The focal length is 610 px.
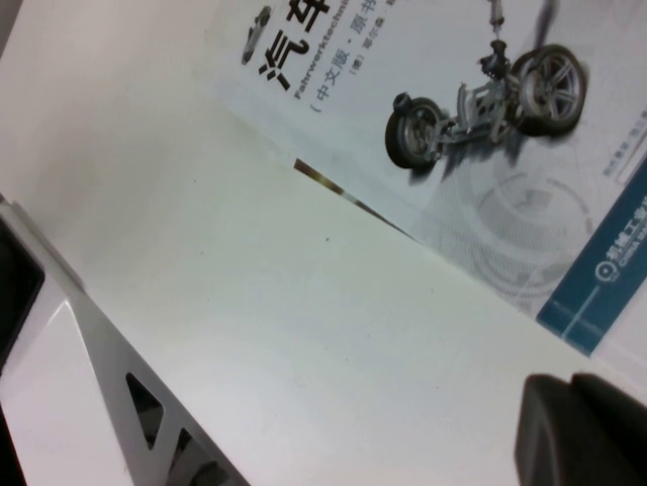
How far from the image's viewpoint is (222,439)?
32.3cm

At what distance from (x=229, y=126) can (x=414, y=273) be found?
0.439ft

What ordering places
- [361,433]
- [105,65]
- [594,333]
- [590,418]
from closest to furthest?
[590,418] → [594,333] → [361,433] → [105,65]

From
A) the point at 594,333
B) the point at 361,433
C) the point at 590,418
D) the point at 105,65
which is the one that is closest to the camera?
the point at 590,418

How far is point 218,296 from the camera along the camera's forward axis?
0.329 m

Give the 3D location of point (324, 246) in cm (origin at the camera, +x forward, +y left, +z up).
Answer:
(29.4, -0.1, 0.5)

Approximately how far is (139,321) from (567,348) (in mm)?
238

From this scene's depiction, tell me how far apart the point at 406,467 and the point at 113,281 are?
0.685 feet

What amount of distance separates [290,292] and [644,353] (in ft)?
0.534

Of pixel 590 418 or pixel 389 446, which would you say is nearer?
pixel 590 418

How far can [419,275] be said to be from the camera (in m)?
0.263

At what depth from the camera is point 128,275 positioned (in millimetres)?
365

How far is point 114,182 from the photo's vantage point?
374 millimetres

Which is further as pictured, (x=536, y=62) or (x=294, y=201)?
(x=294, y=201)

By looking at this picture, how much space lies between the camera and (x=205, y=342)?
0.333m

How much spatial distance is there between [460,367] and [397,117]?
10.3 centimetres

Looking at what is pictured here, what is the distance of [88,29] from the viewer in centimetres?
39.0

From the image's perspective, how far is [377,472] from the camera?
0.887 ft

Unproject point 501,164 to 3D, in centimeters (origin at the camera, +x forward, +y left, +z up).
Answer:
(21.5, -6.3, 3.2)

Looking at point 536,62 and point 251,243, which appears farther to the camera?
point 251,243

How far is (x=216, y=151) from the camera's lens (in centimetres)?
33.3

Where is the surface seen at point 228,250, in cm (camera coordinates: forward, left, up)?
(32.7, 4.9, 0.3)

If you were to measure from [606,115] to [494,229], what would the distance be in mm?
51
